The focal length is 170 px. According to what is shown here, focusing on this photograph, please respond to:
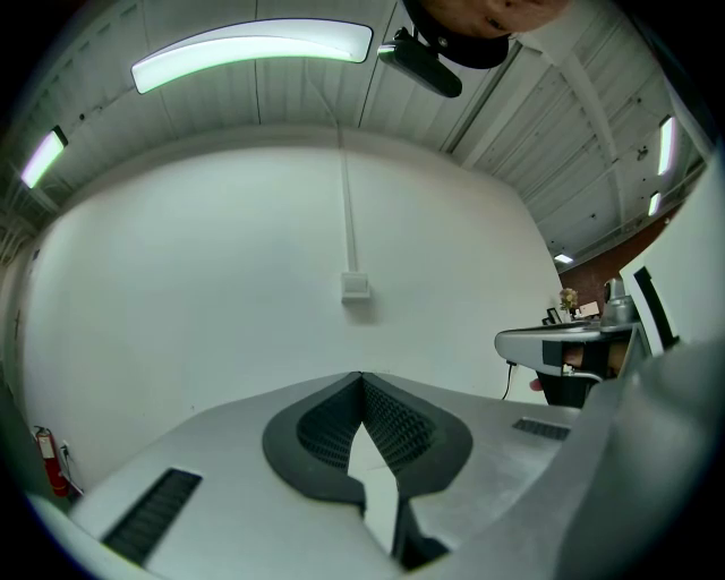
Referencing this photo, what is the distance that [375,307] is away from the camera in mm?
546

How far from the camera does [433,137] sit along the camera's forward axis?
1.009 metres

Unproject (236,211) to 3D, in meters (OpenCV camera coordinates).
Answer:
(-0.483, -0.304, 0.534)

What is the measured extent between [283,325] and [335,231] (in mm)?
368

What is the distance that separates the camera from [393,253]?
0.628m

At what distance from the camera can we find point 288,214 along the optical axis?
0.577 meters

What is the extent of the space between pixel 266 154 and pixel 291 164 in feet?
0.576

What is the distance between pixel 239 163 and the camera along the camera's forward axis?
61.1cm

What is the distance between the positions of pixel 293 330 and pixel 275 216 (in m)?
0.417

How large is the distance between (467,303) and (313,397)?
732mm

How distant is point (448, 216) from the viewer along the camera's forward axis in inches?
31.03

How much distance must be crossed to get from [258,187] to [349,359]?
29.78 inches

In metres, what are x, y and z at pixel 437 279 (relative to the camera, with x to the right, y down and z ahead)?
(0.297, -0.044, 0.643)

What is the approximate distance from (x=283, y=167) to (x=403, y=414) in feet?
3.095

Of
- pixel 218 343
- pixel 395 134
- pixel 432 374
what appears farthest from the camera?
pixel 395 134

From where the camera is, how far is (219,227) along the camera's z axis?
1.640 feet

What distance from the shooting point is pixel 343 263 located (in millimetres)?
567

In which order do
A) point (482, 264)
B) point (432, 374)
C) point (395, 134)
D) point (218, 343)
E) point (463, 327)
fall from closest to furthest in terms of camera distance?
point (218, 343)
point (432, 374)
point (463, 327)
point (482, 264)
point (395, 134)

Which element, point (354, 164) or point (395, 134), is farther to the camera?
point (395, 134)

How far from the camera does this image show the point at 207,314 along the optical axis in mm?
412

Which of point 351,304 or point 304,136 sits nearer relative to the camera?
point 351,304

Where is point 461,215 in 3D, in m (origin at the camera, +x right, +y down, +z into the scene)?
(0.548, -0.414, 0.827)

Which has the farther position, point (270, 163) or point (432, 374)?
point (270, 163)
